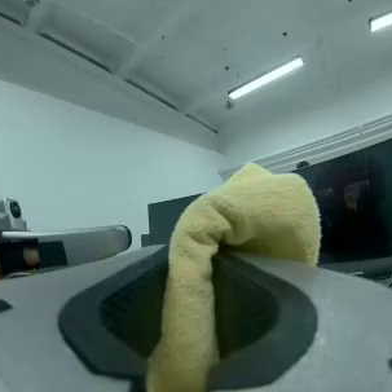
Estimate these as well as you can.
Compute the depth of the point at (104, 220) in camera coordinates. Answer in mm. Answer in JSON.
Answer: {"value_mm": 2363}
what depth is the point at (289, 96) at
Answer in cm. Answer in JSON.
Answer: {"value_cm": 338.7}
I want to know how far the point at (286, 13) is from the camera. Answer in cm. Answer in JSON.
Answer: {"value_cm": 172.1}
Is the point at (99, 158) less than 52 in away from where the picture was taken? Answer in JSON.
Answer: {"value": false}
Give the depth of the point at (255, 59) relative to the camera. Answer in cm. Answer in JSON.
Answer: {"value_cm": 258.5}
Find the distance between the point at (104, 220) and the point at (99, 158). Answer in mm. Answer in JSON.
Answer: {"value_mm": 811}
